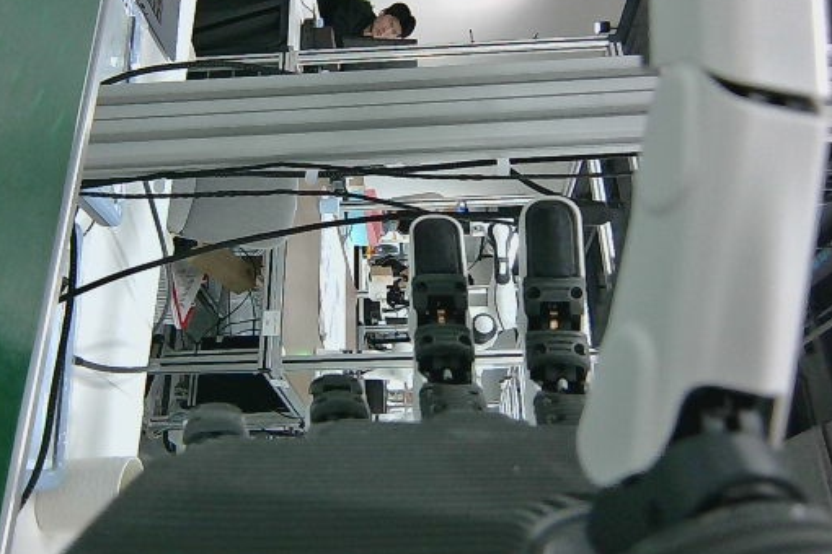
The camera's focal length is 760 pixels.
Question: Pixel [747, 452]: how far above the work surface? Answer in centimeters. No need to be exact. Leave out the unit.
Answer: 17

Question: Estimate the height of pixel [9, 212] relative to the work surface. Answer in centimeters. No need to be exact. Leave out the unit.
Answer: 0

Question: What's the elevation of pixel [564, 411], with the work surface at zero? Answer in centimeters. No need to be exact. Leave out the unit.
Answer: 18

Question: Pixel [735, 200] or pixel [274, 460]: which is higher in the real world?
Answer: pixel [735, 200]

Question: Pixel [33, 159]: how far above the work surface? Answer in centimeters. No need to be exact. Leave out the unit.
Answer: 0

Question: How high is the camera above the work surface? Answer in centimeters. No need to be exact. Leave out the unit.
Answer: 14

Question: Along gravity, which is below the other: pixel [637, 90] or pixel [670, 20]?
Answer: pixel [670, 20]

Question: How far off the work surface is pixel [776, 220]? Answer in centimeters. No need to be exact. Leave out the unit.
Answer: 18

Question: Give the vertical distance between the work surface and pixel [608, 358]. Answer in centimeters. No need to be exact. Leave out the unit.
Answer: 16

